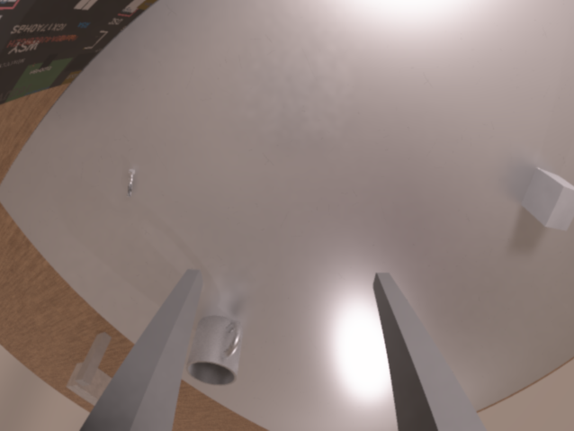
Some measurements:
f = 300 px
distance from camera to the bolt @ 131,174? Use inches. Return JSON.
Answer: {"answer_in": 10.9}
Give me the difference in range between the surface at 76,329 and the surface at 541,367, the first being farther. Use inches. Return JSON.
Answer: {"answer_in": 54.6}
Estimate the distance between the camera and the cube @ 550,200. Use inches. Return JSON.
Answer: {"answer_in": 9.7}
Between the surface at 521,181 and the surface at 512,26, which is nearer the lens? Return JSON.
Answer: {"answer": "surface at 512,26"}
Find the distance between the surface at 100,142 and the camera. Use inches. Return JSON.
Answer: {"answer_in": 10.5}
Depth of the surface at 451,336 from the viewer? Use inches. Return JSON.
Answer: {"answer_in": 16.8}
